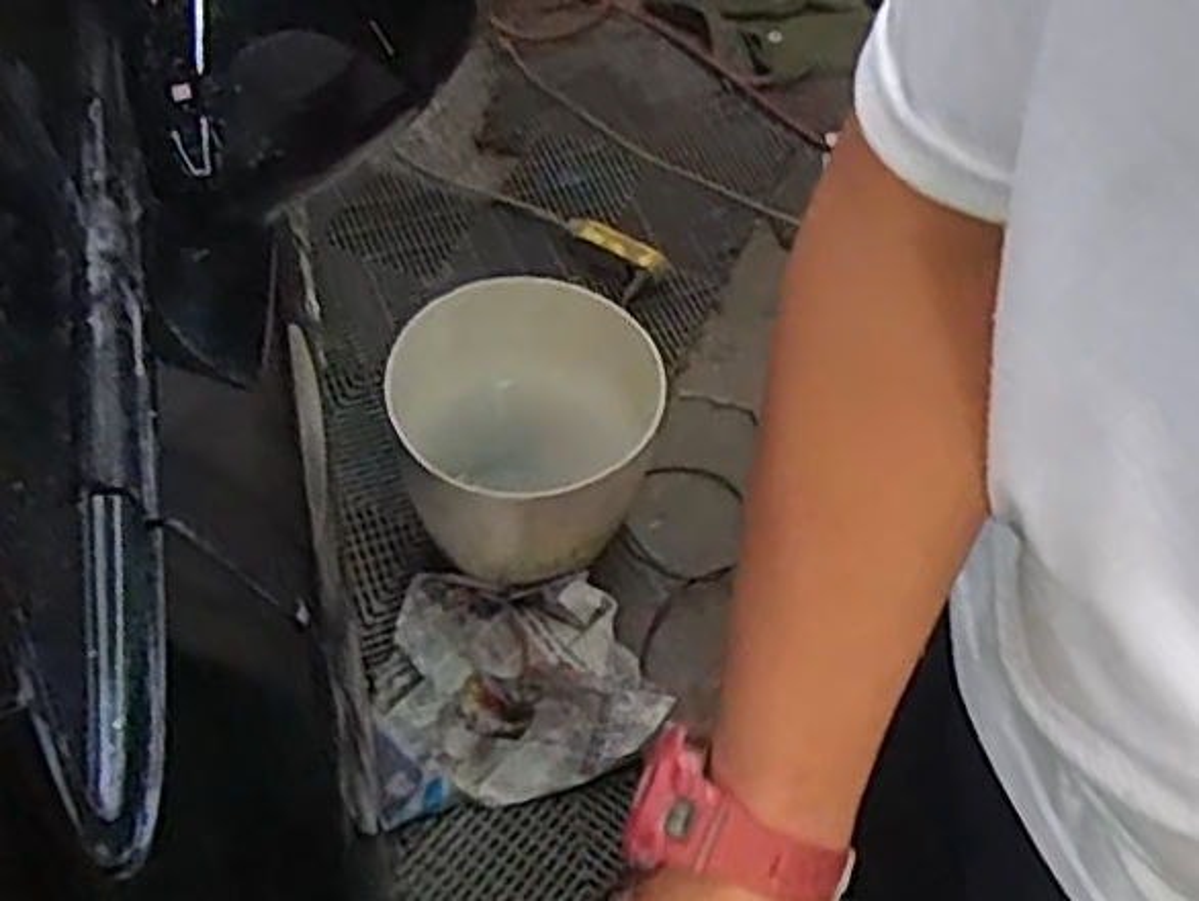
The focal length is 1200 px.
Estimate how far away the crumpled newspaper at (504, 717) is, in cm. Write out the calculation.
Edges: (371, 700), (674, 700)
Physical size ≈ 35.9 cm
Apparent size = 674 − 371 = 303 px
Distance = focal length × physical size / apparent size = 1200 × 35.9 / 303 = 142.2 cm
